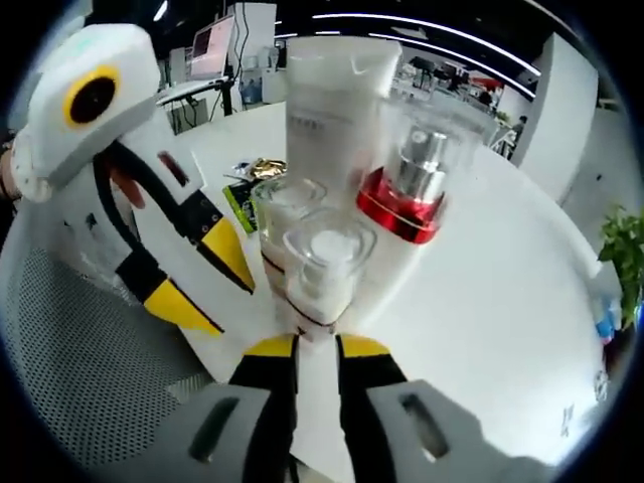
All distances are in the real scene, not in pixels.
<question>Give an estimate of the distance between point (468, 363) and point (398, 209). A rough figure will do. Don't use digits.</question>
<answer>eighteen centimetres</answer>
<question>dist point (311, 398) to point (176, 369)? A rough figure will do. Don't use digits.</question>
<answer>twelve centimetres</answer>
<question>which one closer to camera, point (176, 369) or point (350, 263)?</question>
<answer>point (350, 263)</answer>
<question>Point (299, 420) to point (350, 263), how far? A rough figure will do. Don't use digits.</question>
<answer>thirteen centimetres</answer>
<question>What distance is point (468, 363) from the camera at? A rough figure will do. Don't use digits.</question>
<answer>fourteen centimetres</answer>
<question>How far into the scene is point (299, 420), counting from the camera? A rough figure will do. Don't use digits.</question>
<answer>eleven centimetres</answer>
<question>From where the camera stands, is point (311, 398) or point (431, 237) closer?</question>
<answer>point (431, 237)</answer>
<question>please estimate depth for point (398, 209)
A rough figure will do. Don't use digits.</question>
<answer>eight centimetres</answer>
